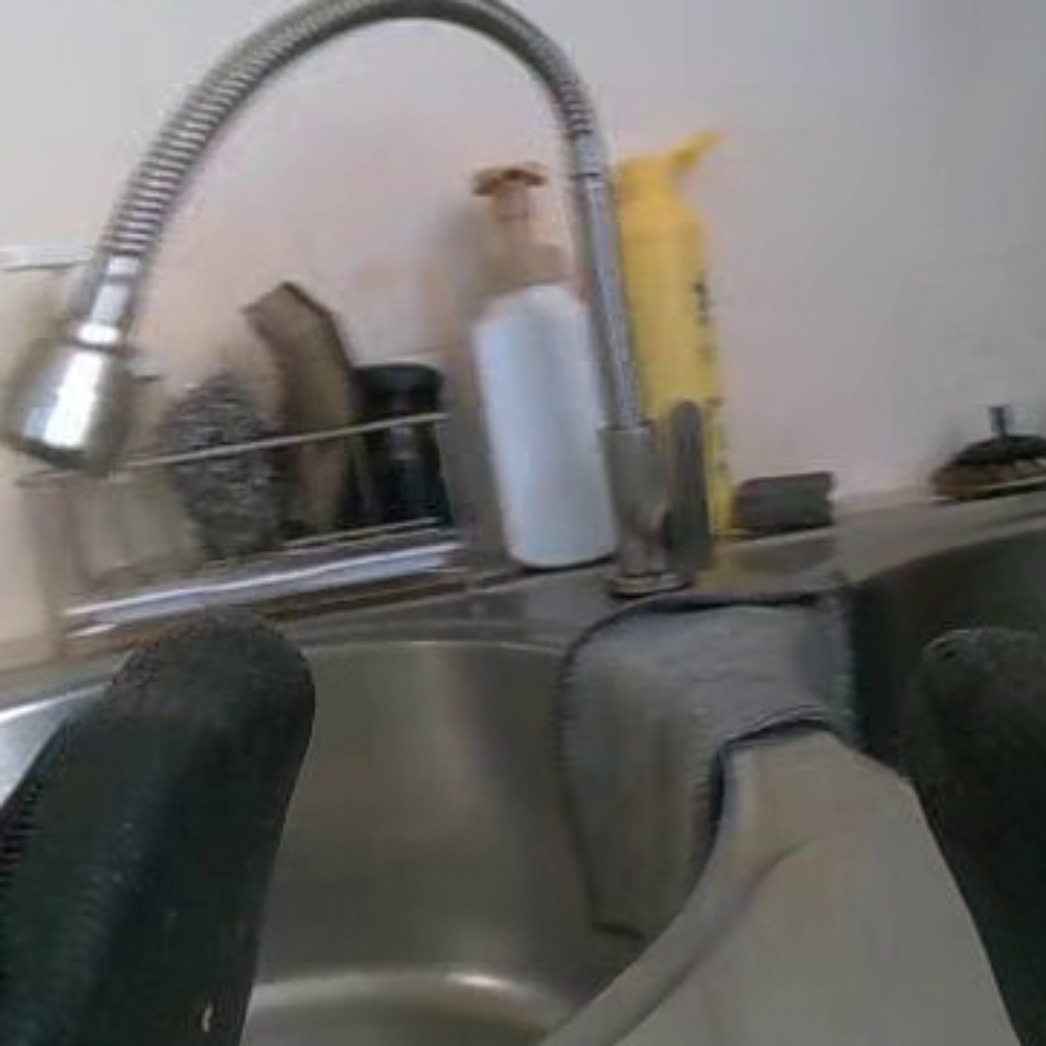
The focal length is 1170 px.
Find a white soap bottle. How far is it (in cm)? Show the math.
Pixel: (533, 342)
Endpoints: (505, 169), (566, 563)
Span in the image = sqrt((566 - 505)^2 + (563 - 169)^2) = 399 px
Physical span: about 19.2 cm
Distance from the camera = focal length * physical span / span in the image = 1170 * 19.2 / 399 = 56.3 cm
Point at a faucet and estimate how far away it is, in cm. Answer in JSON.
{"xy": [62, 414], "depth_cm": 35.8}
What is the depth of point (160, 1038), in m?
0.066
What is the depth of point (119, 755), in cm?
7.3
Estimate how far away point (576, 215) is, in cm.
49.7
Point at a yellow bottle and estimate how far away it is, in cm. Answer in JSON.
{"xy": [660, 229], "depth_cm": 57.3}
